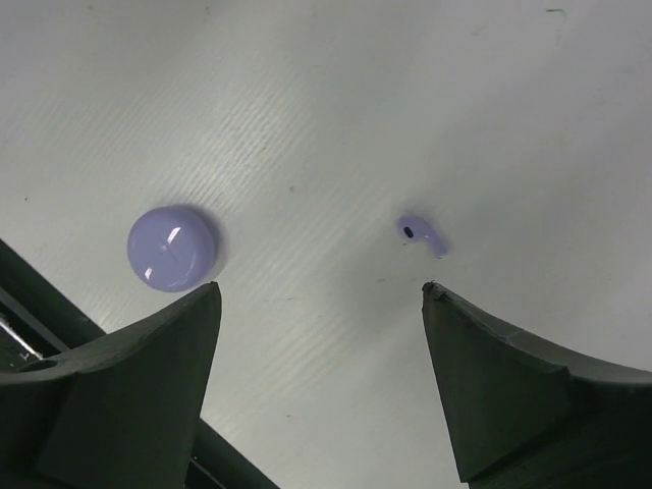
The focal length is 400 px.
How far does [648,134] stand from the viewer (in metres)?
0.20

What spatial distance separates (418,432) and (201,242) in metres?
0.17

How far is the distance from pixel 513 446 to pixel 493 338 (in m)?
0.02

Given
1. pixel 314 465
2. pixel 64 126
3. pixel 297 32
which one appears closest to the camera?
pixel 297 32

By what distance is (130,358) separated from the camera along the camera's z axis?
8.0 centimetres

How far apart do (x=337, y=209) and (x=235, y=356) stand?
11.1 cm

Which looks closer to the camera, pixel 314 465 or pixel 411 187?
pixel 411 187

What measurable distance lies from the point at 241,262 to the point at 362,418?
0.12 meters

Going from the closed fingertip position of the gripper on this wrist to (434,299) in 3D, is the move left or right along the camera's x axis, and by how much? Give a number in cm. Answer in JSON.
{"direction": "right", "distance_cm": 3.8}

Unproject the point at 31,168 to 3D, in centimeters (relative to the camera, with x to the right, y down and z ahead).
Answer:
(-17.9, -4.7, 23.8)

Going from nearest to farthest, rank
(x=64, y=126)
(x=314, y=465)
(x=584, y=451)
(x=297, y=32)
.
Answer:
(x=584, y=451) < (x=297, y=32) < (x=64, y=126) < (x=314, y=465)

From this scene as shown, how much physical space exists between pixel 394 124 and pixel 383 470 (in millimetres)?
209

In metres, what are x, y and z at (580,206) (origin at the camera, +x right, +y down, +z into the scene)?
(0.134, -0.021, 0.208)

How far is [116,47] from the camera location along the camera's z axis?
220 millimetres

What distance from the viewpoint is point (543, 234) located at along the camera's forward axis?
21.3 centimetres

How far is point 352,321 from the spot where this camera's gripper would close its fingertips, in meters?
0.09

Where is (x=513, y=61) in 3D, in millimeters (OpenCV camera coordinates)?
(95, -93, 200)

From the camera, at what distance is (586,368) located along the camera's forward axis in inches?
2.82

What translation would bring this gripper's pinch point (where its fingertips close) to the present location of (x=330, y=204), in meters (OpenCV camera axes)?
(0.004, -0.040, 0.073)

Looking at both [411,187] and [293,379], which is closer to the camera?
[411,187]

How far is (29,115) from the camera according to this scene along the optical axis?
0.762 feet

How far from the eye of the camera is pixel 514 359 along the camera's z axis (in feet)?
0.26

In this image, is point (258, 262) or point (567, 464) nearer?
point (567, 464)

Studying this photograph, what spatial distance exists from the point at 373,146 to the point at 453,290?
9.2 cm

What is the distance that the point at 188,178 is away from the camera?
0.23 m

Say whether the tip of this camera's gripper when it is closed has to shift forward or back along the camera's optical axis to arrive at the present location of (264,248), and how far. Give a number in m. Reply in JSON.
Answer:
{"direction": "forward", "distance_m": 0.082}

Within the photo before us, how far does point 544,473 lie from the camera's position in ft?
0.24
